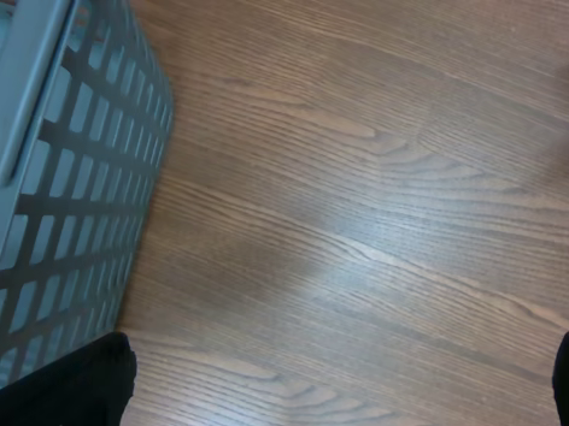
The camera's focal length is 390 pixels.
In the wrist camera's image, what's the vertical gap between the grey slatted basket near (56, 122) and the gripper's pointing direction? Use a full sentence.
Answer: In the gripper frame, the vertical correction needed to align with the grey slatted basket is 0.031 metres up.
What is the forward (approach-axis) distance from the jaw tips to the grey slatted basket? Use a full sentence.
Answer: The approach depth from the fingertips to the grey slatted basket is about 0.118 metres.
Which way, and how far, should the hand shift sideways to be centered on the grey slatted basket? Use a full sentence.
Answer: I need to move sideways to line up with the grey slatted basket, and the move is 0.130 metres left.
